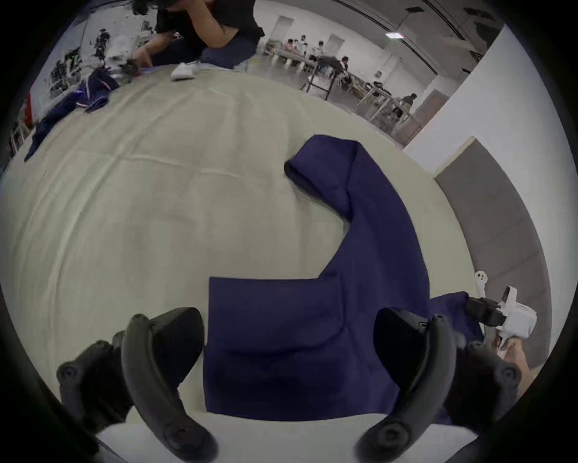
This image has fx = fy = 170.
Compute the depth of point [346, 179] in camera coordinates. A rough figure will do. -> roughly 0.24 m
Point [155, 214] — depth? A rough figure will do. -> roughly 0.12 m
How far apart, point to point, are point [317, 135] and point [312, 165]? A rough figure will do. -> roughly 0.10 m
